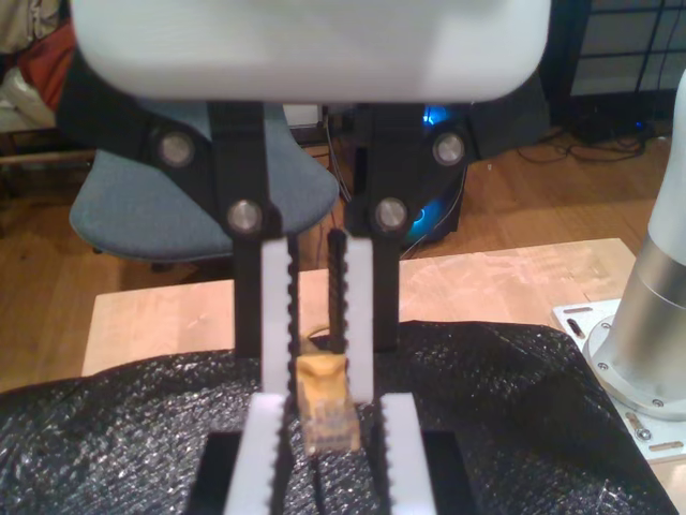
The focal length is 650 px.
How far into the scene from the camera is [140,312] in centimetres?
69.2

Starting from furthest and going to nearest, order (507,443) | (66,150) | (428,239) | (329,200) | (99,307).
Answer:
1. (66,150)
2. (428,239)
3. (329,200)
4. (99,307)
5. (507,443)

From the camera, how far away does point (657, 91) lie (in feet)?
8.82

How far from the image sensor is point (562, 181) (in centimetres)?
236.9

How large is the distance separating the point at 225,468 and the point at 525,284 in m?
0.67

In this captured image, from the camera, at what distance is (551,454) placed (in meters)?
0.47

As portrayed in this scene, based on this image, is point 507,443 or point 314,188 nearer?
point 507,443

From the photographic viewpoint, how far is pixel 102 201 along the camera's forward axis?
4.262 ft

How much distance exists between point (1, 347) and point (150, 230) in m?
0.77

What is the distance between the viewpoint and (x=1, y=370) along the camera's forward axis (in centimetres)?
165.4

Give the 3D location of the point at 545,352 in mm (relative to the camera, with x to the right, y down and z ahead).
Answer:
(166, 75, 544)

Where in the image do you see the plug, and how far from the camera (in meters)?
(326, 424), 0.126 meters

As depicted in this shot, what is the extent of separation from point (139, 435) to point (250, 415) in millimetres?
380

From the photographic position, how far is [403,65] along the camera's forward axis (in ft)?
0.35

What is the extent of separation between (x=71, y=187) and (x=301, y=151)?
3.931ft

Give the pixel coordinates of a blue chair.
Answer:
(150, 210)

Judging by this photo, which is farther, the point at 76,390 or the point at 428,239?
the point at 428,239

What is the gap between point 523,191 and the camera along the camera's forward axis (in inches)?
91.41

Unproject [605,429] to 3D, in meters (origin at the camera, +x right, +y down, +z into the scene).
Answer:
(0.190, 0.122, 0.482)
